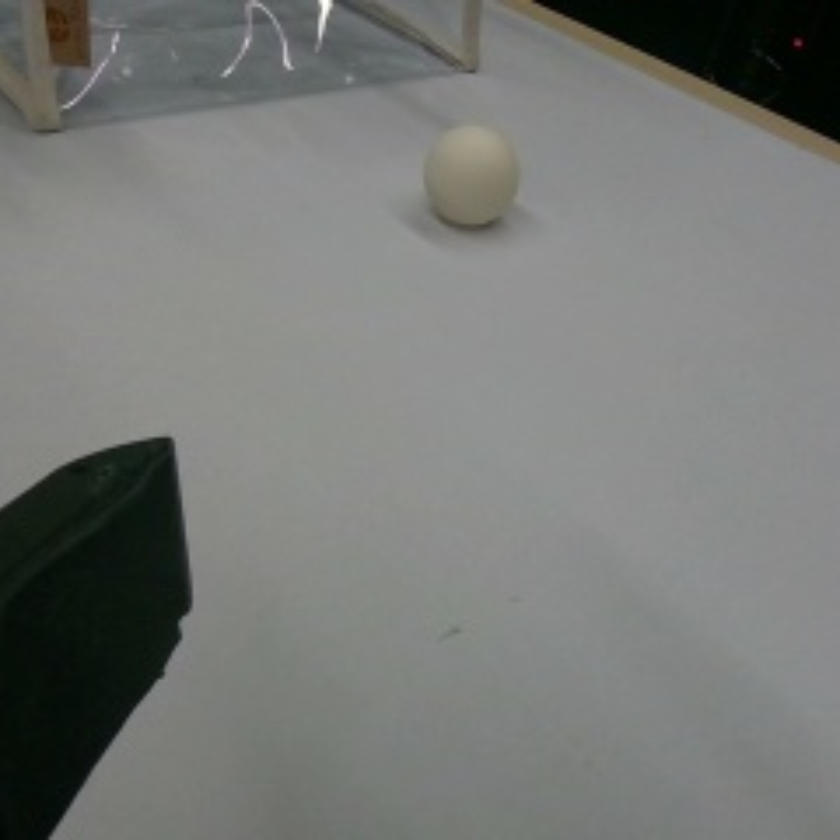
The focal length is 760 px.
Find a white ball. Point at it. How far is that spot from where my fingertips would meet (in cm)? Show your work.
Where the fingertips would meet: at (548, 463), depth ≈ 11.2 cm
White ball: at (470, 169), depth ≈ 30.2 cm
Forward = object depth - fingertip depth = 30.2 - 11.2 = 19.0 cm
Right of the fingertips ≈ -1.6 cm
Down from the fingertips ≈ -10.5 cm
Straight-line distance = √(forward² + right² + down²) = √(19.0² + (-1.6)² + (-10.5)²) = 21.8 cm
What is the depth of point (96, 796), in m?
0.144
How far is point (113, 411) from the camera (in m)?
0.218
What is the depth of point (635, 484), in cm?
22.7
